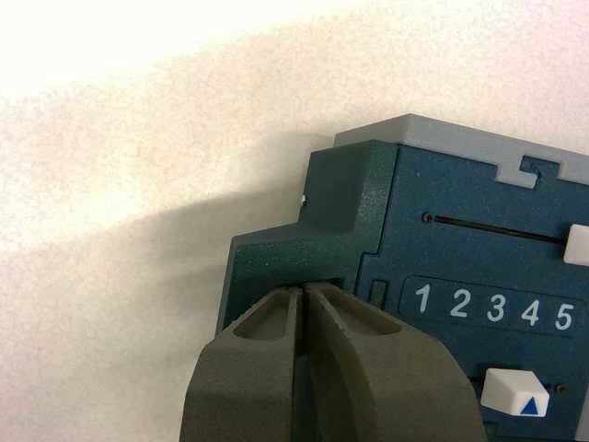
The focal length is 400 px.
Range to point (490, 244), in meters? about 0.141 m
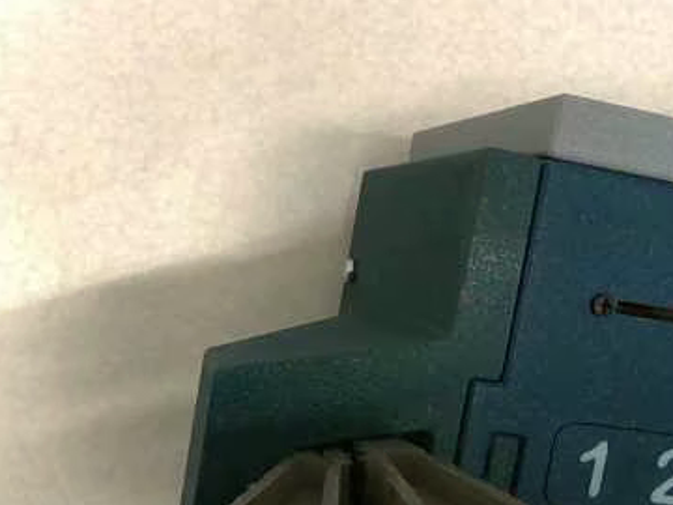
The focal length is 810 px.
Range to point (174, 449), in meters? about 0.190 m
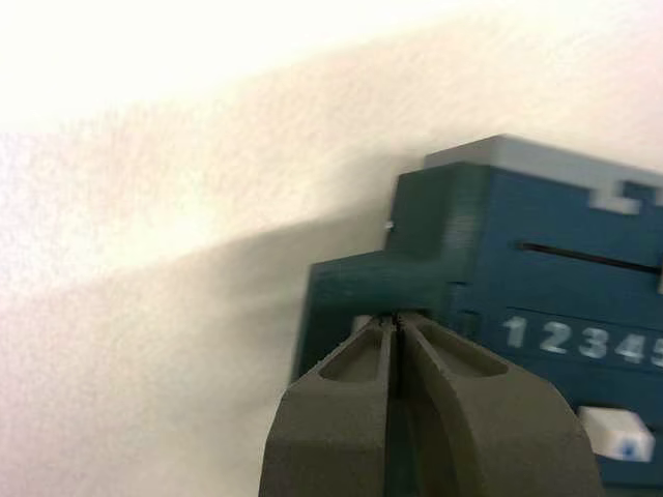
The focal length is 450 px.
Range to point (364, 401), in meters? about 0.078 m
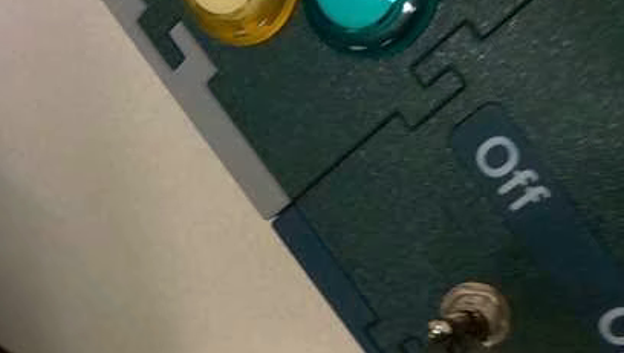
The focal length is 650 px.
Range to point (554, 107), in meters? about 0.140 m
